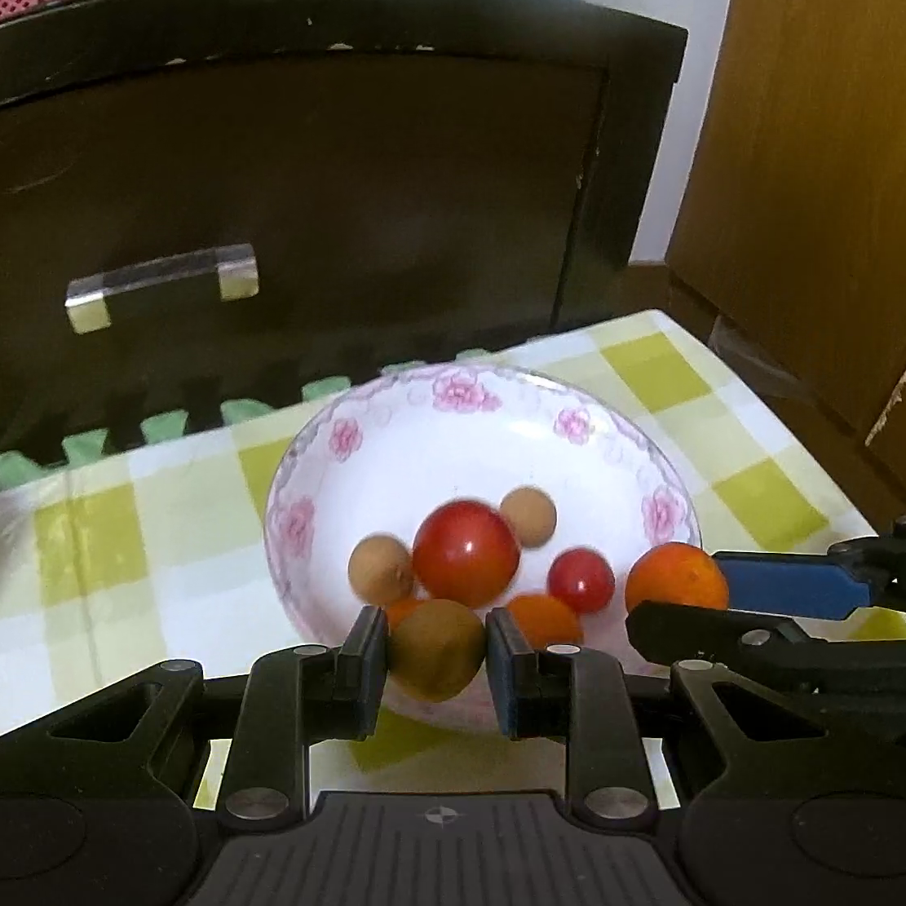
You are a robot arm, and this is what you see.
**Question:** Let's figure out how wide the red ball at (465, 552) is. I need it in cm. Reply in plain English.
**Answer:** 4.1 centimeters wide.

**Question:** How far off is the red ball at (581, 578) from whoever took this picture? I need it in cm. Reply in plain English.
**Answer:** Around 23.9 centimeters.

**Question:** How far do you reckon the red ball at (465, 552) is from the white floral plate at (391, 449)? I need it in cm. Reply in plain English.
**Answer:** Roughly 8.6 centimeters.

